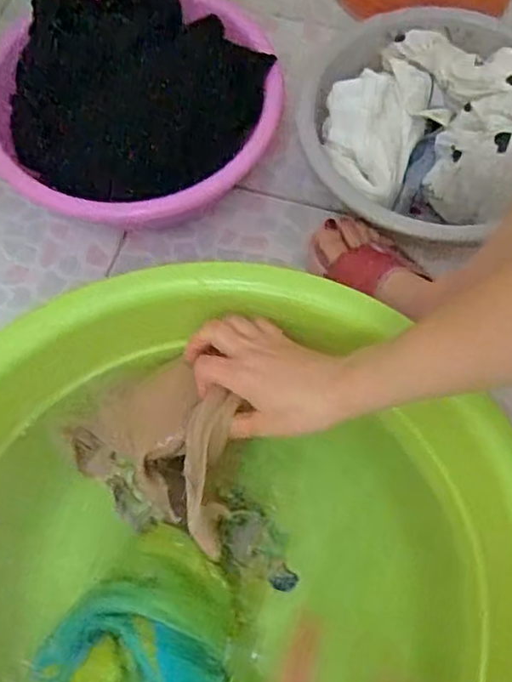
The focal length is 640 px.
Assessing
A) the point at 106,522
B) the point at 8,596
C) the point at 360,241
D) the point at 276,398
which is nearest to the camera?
the point at 276,398

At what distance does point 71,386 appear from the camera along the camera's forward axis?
1.800 ft

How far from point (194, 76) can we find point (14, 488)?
0.480 m

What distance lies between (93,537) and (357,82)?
0.545 metres

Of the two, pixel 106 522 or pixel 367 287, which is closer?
pixel 106 522

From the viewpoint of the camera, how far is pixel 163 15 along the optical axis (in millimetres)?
704

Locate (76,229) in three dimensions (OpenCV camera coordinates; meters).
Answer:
(-0.207, -0.129, 0.751)

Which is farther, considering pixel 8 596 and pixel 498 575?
pixel 8 596

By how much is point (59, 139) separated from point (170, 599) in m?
0.515

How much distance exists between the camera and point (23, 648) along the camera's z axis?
520mm

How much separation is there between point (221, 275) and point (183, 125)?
308 millimetres

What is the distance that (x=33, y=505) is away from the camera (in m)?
0.550

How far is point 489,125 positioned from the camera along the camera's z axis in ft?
2.021

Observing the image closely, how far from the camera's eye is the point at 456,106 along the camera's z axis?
707mm

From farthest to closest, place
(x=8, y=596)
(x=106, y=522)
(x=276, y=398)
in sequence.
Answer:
(x=106, y=522) → (x=8, y=596) → (x=276, y=398)

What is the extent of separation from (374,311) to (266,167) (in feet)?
1.146

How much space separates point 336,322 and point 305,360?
0.206 ft

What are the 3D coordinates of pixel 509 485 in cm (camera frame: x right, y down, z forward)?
(18.9, 10.8, 47.1)

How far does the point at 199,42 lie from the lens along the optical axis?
28.20 inches

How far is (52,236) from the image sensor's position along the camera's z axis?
2.458ft

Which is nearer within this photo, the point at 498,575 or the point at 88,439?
the point at 498,575

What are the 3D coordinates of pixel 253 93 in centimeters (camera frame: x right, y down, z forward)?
(-0.2, -27.9, 72.8)

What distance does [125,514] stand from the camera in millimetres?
544
